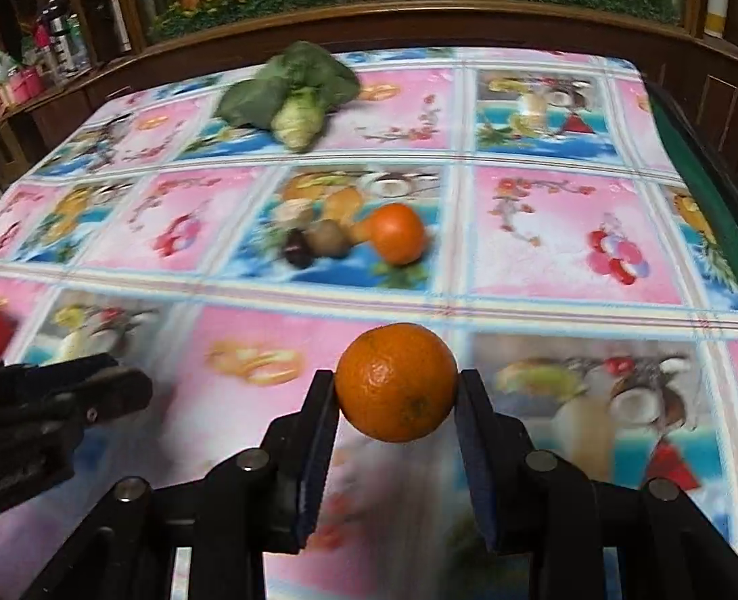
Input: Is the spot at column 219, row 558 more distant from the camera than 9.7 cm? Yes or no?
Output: no
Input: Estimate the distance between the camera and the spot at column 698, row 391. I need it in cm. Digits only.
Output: 14.0
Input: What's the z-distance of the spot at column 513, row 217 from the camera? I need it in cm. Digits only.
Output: 23.2
